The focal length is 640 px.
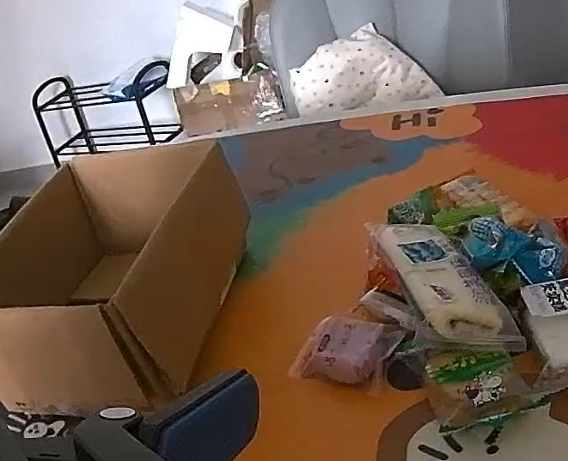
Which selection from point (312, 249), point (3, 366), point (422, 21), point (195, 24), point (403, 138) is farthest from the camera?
point (195, 24)

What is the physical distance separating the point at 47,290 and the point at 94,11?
218.7 centimetres

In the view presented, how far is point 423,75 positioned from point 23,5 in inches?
80.26

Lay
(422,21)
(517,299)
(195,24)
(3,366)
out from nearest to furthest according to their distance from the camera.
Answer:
(517,299), (3,366), (422,21), (195,24)

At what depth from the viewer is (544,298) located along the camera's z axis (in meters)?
0.353

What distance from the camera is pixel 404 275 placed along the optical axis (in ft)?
1.264

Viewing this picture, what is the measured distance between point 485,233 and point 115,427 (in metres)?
0.331

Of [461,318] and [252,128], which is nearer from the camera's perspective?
[461,318]

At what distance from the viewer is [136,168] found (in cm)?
53.7

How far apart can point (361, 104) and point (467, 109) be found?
531 mm

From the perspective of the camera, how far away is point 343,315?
0.413m

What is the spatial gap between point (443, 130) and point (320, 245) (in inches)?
8.53

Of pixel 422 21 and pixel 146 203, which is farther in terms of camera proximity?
pixel 422 21

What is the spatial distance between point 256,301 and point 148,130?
1.866 m

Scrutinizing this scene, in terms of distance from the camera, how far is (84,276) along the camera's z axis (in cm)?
56.4

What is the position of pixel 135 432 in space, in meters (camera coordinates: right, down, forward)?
(-0.025, 0.031, 0.098)

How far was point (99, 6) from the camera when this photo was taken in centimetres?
239.5

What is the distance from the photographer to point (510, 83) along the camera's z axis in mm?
1101

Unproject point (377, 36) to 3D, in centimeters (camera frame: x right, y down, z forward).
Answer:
(17.3, -38.0, 121.3)

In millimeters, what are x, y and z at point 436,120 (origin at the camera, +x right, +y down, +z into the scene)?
(164, -120, 680)

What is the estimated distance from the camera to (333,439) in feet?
1.162

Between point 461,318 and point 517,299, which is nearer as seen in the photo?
point 461,318

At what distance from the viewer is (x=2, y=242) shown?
0.463m
